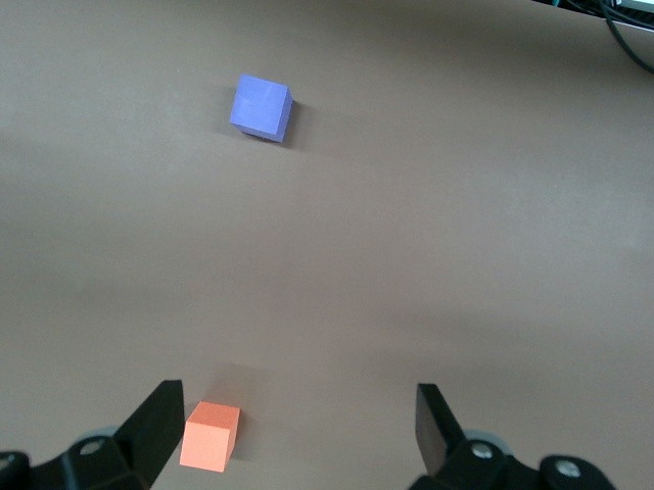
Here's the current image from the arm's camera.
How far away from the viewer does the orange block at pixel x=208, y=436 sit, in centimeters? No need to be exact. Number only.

53

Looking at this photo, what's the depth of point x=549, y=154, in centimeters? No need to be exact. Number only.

54

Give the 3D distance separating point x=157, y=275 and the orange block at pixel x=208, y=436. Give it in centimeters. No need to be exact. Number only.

23

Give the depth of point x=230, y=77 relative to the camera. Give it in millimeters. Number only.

531

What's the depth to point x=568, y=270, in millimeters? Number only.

558

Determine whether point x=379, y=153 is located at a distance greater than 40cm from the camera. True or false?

true

